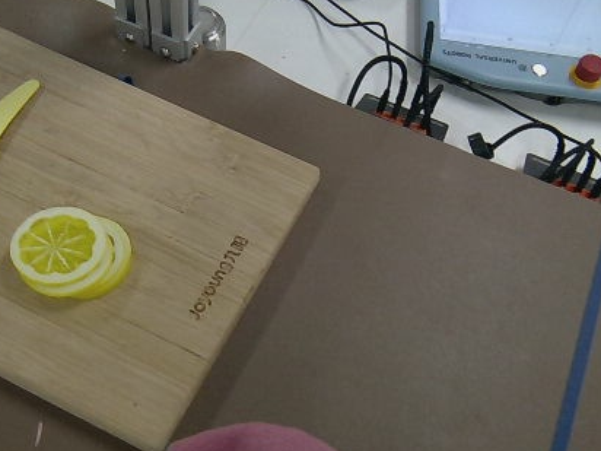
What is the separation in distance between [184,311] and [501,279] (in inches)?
9.05

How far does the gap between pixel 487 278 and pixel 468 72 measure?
300 mm

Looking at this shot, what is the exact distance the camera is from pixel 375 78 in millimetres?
734

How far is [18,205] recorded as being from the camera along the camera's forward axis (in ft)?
1.513

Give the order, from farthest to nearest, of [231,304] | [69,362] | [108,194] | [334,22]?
[334,22] > [108,194] > [231,304] > [69,362]

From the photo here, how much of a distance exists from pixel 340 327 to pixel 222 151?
160 mm

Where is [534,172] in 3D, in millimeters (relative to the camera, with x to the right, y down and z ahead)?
(226, -50, 660)

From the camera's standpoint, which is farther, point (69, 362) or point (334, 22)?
point (334, 22)

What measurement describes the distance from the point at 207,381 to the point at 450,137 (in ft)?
1.261

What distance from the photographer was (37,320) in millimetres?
418

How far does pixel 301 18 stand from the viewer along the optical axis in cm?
77.5

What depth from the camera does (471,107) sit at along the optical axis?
71.3 centimetres

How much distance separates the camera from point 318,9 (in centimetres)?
78.5

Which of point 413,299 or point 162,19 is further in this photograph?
point 162,19

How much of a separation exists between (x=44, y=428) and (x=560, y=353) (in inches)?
13.52

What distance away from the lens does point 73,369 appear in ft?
1.325

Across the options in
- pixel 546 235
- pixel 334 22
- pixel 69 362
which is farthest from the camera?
pixel 334 22

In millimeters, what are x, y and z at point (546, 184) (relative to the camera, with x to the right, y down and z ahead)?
(196, -32, 547)

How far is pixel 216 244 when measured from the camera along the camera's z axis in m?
0.464

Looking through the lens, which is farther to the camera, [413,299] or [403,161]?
[403,161]

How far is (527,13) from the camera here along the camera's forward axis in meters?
0.779

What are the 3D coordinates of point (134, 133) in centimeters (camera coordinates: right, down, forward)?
(-12.4, -6.9, 50.7)

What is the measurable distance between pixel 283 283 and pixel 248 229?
1.78 inches
